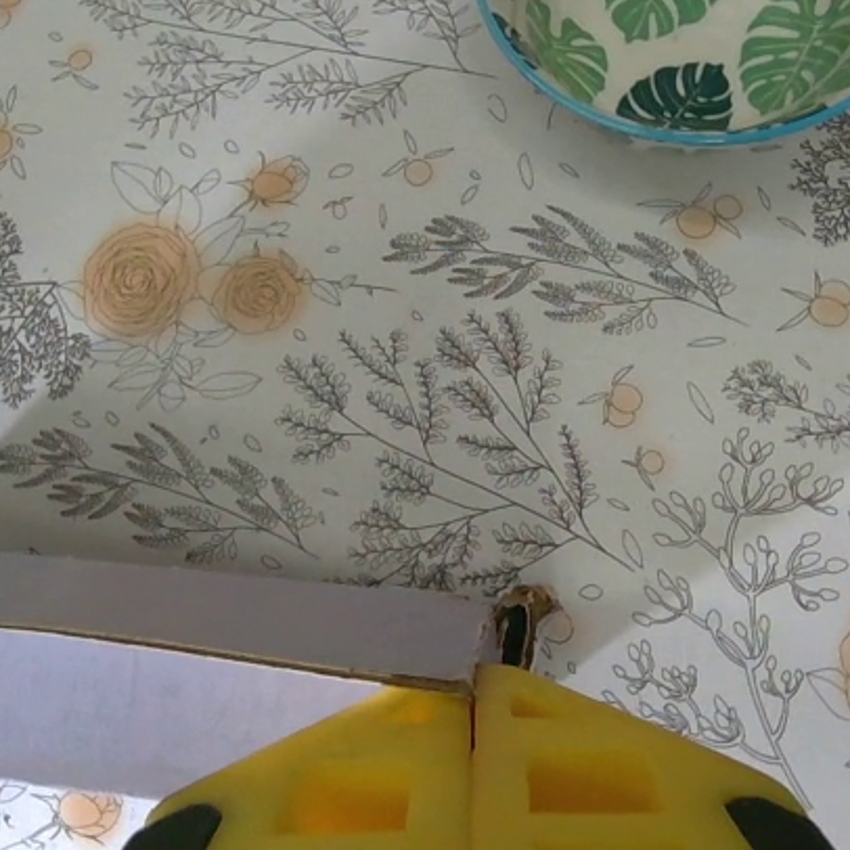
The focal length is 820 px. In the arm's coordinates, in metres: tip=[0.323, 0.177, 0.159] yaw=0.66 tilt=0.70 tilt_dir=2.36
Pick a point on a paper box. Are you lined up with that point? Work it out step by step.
Paper box: at (28, 668)
Going straight down, the gripper lands at: (520, 652)
Offset right in the picture ≈ -0.054 m
Offset up in the picture ≈ 0.005 m
Picture right, in the arm's axes = (cos(yaw), sin(yaw)) = (cos(0.66), sin(0.66)) = (0.790, 0.613)
Picture up, in the arm's axes = (-sin(yaw), cos(yaw)) = (-0.613, 0.790)
Move = offset right × picture right + offset up × picture up = -0.054 × (0.790, 0.613) + 0.005 × (-0.613, 0.790) = (-0.046, -0.029) m
Target = tip + move = (0.323, 0.177) + (-0.046, -0.029) = (0.277, 0.148) m
Length of the move = √((-0.046)² + (-0.029)²) = 0.054 m
Lined up (within 0.02 m)? 0.054 ≥ 0.02, so no
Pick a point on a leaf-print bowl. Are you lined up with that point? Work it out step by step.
Leaf-print bowl: at (698, 24)
Going straight down, the gripper lands at: (520, 652)
Offset right in the picture ≈ 0.064 m
Offset up in the picture ≈ 0.188 m
Picture right, in the arm's axes = (cos(yaw), sin(yaw)) = (cos(0.66), sin(0.66)) = (0.790, 0.613)
Picture up, in the arm's axes = (-sin(yaw), cos(yaw)) = (-0.613, 0.790)
Move = offset right × picture right + offset up × picture up = 0.064 × (0.790, 0.613) + 0.188 × (-0.613, 0.790) = (-0.065, 0.188) m
Target = tip + move = (0.323, 0.177) + (-0.065, 0.188) = (0.258, 0.365) m
Length of the move = √((-0.065)² + 0.188²) = 0.199 m
Lined up (within 0.02 m)? 0.199 ≥ 0.02, so no
